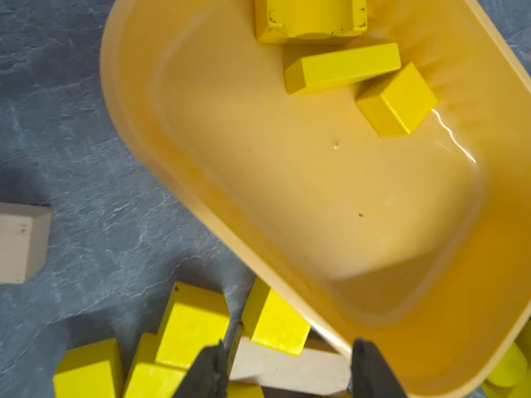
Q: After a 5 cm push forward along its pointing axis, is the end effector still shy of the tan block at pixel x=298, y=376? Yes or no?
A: yes
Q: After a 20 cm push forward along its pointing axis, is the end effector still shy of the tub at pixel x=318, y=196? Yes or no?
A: no
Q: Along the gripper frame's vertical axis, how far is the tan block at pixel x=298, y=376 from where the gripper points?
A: Move 118 mm down.
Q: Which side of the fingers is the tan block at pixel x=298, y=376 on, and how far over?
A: Looks like 10 mm to the right.
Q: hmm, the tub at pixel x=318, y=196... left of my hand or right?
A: Right, that's it.
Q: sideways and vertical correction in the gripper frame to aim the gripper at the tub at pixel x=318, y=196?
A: Go 24 mm to the right and 37 mm down.
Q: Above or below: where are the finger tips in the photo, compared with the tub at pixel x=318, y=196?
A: In the photo, the finger tips are below the tub at pixel x=318, y=196.
